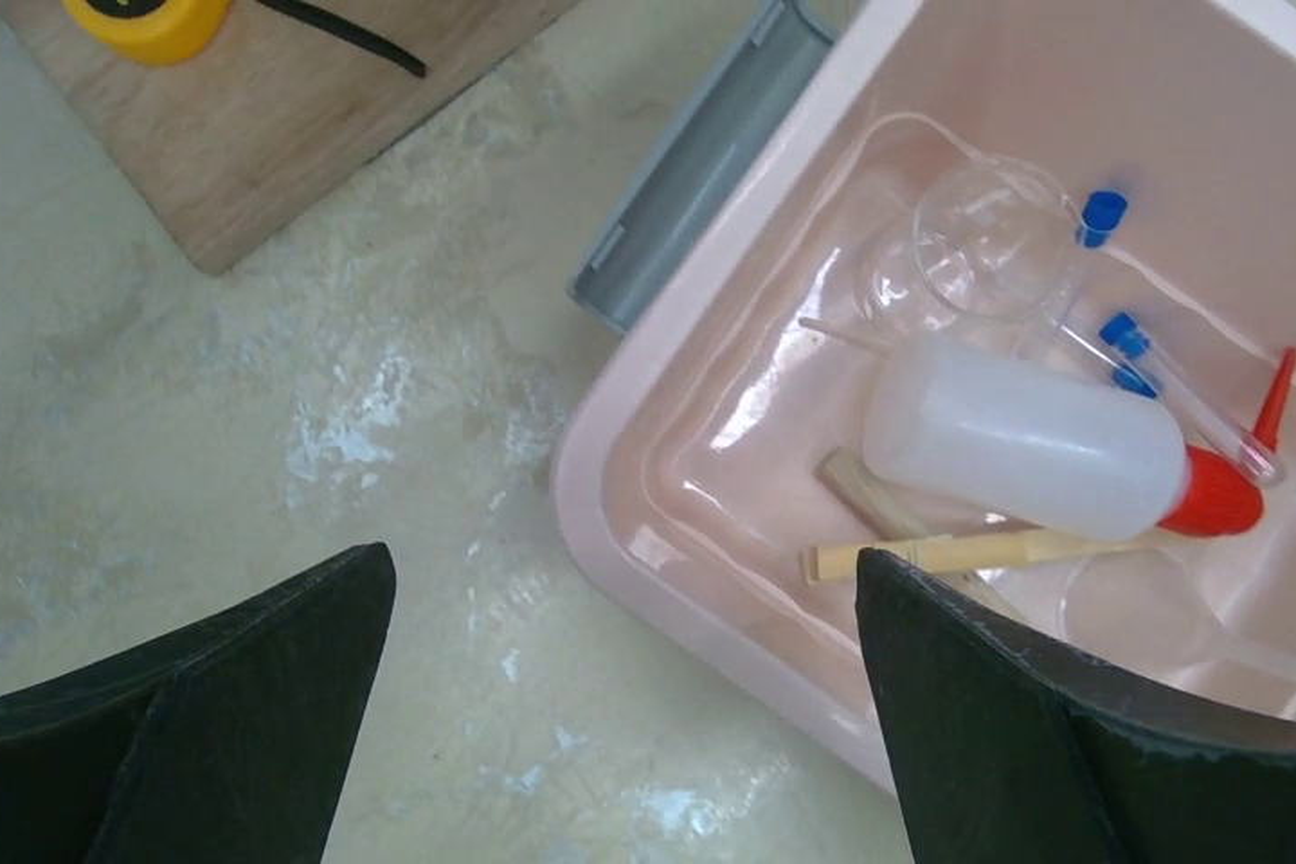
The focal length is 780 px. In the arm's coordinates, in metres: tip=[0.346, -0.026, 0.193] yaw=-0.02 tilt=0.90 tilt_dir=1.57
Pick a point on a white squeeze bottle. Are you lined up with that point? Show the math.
White squeeze bottle: pixel (1012, 436)
Spot straight below the gripper: (630, 548)
Offset right in the picture: about 0.131 m
Offset up in the picture: about 0.034 m
Picture right, in the arm's axes = (cos(yaw), sin(yaw)) = (cos(-0.02), sin(-0.02)) = (1.000, -0.020)
Picture up, in the arm's axes = (-sin(yaw), cos(yaw)) = (0.020, 1.000)
Move = offset right * picture right + offset up * picture up = 0.131 * (1.000, -0.020) + 0.034 * (0.020, 1.000) = (0.132, 0.031) m
New position = tip + move = (0.346, -0.026) + (0.132, 0.031) = (0.478, 0.005) m
Length of the move = sqrt(0.132^2 + 0.031^2) = 0.136 m
Lined up (within 0.02 m)? 0.136 >= 0.02, so no
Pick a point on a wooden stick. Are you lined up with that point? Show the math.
Wooden stick: pixel (1012, 548)
Spot straight below the gripper: (630, 548)
Offset right in the picture: about 0.145 m
Offset up in the picture: about -0.008 m
Picture right, in the arm's axes = (cos(yaw), sin(yaw)) = (cos(-0.02), sin(-0.02)) = (1.000, -0.020)
Picture up, in the arm's axes = (-sin(yaw), cos(yaw)) = (0.020, 1.000)
Move = offset right * picture right + offset up * picture up = 0.145 * (1.000, -0.020) + (-0.008) * (0.020, 1.000) = (0.145, -0.011) m
New position = tip + move = (0.346, -0.026) + (0.145, -0.011) = (0.491, -0.037) m
Length of the move = sqrt(0.145^2 + (-0.011)^2) = 0.145 m
Lined up (within 0.02 m)? 0.145 >= 0.02, so no
